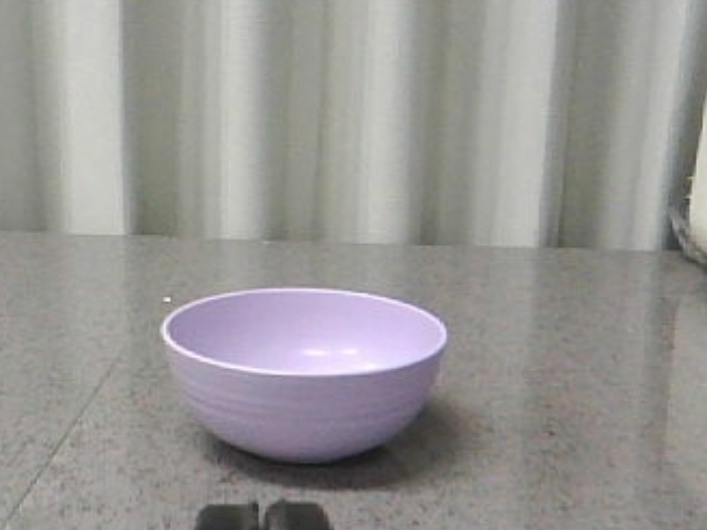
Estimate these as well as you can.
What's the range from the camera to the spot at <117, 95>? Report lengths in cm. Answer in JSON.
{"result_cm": 90.5}

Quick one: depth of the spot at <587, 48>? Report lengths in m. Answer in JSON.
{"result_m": 0.937}

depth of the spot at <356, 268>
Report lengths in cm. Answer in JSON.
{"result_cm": 83.9}

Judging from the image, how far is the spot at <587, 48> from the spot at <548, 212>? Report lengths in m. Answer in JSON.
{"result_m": 0.141}

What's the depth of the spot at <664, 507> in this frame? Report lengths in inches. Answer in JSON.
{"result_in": 18.0}

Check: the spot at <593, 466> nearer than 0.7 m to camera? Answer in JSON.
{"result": true}

